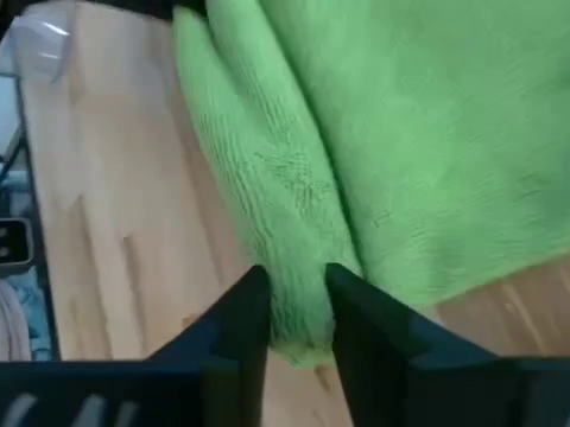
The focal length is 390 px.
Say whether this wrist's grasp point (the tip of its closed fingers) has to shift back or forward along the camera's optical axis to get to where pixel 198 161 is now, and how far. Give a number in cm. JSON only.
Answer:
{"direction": "forward", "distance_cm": 9.7}

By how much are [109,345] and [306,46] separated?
0.826ft

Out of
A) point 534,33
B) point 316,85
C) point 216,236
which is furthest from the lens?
point 216,236

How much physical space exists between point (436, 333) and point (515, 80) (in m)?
0.077

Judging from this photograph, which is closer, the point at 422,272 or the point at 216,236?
the point at 422,272

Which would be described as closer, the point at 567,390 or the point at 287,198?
the point at 567,390

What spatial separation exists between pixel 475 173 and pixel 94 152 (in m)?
0.278

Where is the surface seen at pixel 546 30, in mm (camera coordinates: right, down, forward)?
(66, -46, 101)

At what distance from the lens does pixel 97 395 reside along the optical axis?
35mm

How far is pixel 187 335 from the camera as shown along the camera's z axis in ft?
0.217

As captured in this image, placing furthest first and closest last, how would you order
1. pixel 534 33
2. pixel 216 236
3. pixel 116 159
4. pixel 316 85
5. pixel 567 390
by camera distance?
pixel 116 159 > pixel 216 236 > pixel 316 85 > pixel 534 33 > pixel 567 390

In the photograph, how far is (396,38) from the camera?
0.406ft

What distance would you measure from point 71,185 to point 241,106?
0.858ft

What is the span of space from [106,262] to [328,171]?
0.224 meters

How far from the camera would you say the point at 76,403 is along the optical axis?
35mm

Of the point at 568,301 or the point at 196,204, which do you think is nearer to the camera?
the point at 568,301

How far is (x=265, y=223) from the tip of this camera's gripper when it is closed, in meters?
0.018

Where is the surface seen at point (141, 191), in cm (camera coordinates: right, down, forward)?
(-9.4, -1.4, 24.8)

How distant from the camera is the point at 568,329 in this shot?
104 millimetres

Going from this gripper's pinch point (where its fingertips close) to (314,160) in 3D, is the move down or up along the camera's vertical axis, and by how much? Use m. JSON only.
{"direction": "up", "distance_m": 0.035}

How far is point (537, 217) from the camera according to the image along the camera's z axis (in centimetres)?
10.3

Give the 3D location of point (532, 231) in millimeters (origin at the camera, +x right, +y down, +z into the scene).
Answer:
(64, 5, 104)

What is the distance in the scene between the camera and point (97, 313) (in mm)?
291

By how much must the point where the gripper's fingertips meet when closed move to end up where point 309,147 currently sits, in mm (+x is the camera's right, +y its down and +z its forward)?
(4, -39, 12)

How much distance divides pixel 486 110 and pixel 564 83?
1.8 centimetres

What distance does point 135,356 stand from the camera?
0.823ft

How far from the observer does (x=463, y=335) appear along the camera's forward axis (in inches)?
4.70
